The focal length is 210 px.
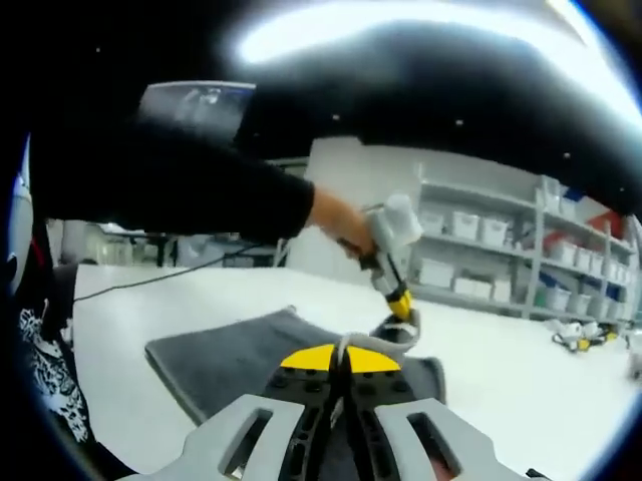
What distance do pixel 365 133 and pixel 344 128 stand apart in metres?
0.329

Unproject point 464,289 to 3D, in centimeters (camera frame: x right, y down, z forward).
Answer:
(144.9, 43.1, 203.8)

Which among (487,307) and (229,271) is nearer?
(229,271)

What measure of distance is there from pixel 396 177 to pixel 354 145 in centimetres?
81.5

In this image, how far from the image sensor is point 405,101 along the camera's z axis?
194.8 cm

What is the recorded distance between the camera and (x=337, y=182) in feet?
9.682

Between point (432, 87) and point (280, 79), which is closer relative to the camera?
point (432, 87)

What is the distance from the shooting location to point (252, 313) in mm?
457

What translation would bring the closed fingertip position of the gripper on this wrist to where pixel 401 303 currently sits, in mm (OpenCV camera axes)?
(96, 29, 196)

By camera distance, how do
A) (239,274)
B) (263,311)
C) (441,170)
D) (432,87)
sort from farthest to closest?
(441,170) → (432,87) → (239,274) → (263,311)

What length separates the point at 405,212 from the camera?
11.34 inches

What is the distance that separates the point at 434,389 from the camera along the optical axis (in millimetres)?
242

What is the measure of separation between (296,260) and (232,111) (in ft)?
8.302

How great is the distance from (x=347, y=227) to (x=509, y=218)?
9.584 ft

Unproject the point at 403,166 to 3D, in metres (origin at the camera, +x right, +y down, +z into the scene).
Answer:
(0.963, -1.177, 2.721)

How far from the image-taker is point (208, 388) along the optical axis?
0.170 m

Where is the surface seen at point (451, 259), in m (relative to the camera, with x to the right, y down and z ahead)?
(1.486, 0.108, 2.426)

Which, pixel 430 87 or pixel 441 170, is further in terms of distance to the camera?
pixel 441 170

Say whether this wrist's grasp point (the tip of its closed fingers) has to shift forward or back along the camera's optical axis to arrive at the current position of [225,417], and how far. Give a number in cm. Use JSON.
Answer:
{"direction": "back", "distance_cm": 8.1}

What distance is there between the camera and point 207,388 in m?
0.169

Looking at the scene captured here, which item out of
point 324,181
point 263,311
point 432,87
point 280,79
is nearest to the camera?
point 263,311

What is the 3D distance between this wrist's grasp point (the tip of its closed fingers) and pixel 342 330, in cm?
37.1

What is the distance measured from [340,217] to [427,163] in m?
2.865

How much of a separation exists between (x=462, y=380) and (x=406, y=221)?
30.2 cm

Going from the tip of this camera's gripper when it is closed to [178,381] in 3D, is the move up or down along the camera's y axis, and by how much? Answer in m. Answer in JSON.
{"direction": "down", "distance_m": 0.094}

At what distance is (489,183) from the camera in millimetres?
2255

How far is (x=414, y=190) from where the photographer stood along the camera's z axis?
2657mm
